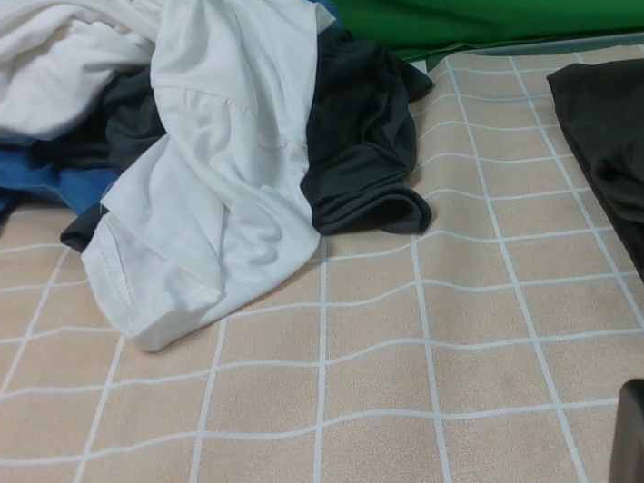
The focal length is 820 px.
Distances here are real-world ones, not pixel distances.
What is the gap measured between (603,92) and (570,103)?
0.02 meters

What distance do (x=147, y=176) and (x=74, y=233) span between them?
0.05 m

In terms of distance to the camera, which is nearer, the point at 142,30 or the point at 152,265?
the point at 152,265

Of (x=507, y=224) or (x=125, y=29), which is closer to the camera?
(x=507, y=224)

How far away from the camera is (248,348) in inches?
14.55

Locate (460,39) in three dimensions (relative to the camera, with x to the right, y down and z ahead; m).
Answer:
(0.108, -0.157, 0.628)

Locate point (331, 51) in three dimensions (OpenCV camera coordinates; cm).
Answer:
(0.6, -11.8, 50.8)

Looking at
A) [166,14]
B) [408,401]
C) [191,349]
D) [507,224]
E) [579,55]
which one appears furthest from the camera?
[579,55]

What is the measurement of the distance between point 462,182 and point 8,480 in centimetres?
26.9

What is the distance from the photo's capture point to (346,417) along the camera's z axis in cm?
32.9

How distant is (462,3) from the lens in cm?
61.0

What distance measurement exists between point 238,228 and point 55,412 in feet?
0.42

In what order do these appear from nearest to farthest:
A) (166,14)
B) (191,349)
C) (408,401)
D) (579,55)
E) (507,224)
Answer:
1. (408,401)
2. (191,349)
3. (507,224)
4. (166,14)
5. (579,55)

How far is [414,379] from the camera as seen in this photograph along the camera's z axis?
13.39 inches

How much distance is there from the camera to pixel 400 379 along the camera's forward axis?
0.34 m

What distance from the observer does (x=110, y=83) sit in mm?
504

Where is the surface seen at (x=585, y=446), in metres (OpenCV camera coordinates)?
(0.098, 0.076, 0.300)

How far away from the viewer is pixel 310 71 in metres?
0.48

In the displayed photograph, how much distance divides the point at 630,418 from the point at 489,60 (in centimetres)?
51.4

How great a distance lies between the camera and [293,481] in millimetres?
307

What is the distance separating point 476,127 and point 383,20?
0.16 m

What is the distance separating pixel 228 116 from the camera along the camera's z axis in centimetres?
45.8

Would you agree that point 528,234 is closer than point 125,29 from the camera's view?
Yes
